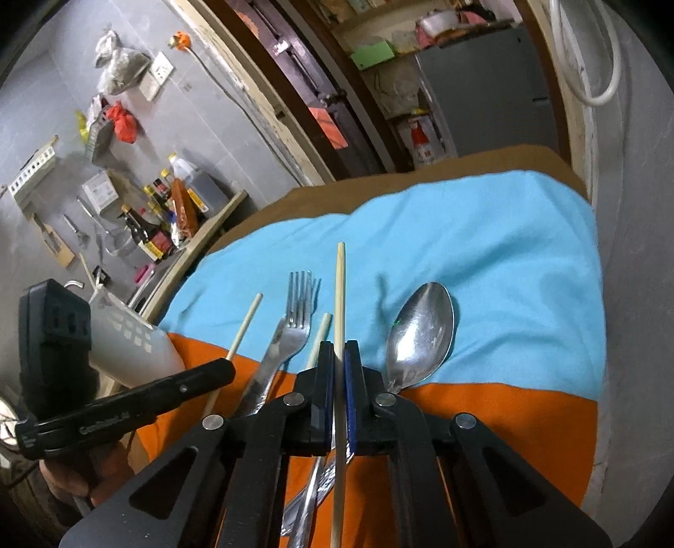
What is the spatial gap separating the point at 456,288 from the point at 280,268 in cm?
15.8

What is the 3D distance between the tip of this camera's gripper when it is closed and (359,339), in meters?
0.025

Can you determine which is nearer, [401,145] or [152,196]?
[152,196]

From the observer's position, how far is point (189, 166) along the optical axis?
0.634 metres

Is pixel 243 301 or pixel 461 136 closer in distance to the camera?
pixel 243 301

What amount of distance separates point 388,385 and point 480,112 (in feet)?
3.015

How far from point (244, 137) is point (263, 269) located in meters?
0.543

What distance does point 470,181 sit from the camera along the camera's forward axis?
0.509 feet

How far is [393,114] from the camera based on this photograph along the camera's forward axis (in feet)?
4.866

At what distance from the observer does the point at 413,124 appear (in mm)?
1228

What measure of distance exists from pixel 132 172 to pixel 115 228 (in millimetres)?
254

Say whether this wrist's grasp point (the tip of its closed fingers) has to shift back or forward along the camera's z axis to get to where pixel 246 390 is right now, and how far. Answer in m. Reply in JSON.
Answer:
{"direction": "forward", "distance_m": 0.043}

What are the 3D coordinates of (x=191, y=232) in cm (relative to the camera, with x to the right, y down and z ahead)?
(-45.1, -15.6, 72.1)

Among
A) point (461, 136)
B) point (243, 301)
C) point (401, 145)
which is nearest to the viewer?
point (243, 301)

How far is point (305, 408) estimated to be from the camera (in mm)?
77

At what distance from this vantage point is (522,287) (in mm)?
111

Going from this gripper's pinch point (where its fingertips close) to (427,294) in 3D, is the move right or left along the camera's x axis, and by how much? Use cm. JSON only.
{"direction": "right", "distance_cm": 4.8}

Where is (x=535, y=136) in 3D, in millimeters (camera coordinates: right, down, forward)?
(716, -515, 602)

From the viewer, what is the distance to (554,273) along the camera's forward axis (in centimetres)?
10.2

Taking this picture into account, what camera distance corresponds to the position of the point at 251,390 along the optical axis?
0.560ft

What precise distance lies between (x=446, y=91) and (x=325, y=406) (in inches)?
36.32

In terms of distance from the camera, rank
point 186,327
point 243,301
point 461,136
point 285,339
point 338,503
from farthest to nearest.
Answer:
point 461,136, point 186,327, point 243,301, point 285,339, point 338,503

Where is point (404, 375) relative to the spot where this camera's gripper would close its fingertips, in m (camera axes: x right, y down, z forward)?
(0.035, 0.012, -0.006)

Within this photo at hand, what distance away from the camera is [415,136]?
1.257m

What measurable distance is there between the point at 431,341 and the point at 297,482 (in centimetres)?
10.8

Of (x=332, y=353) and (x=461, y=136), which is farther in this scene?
(x=461, y=136)

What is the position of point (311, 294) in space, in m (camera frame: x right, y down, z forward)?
(-0.017, 0.010, 0.198)
